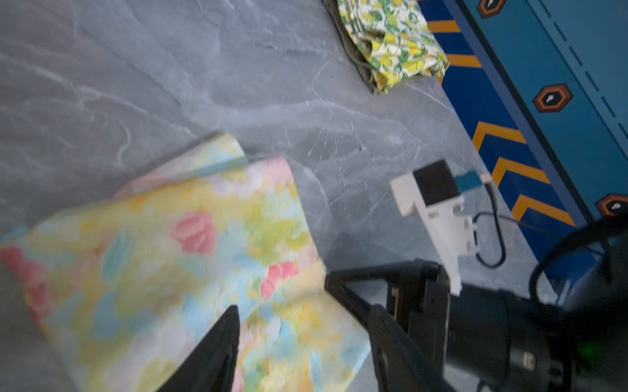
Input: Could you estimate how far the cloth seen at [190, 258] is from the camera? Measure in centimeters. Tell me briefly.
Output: 17.0 cm from the camera.
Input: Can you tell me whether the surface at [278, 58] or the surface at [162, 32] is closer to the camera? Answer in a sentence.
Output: It looks like the surface at [162, 32] is nearer.
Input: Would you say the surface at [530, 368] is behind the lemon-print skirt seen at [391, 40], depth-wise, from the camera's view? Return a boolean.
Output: False
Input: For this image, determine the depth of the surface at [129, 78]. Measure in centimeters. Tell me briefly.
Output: Looks like 20.6 cm.
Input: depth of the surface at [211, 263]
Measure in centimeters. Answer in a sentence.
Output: The surface at [211, 263] sits about 17.5 cm away.
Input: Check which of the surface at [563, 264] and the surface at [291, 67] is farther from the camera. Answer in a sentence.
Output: The surface at [563, 264] is the more distant one.
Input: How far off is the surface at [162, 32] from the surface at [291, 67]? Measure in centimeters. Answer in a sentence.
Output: My estimate is 14.7 cm.
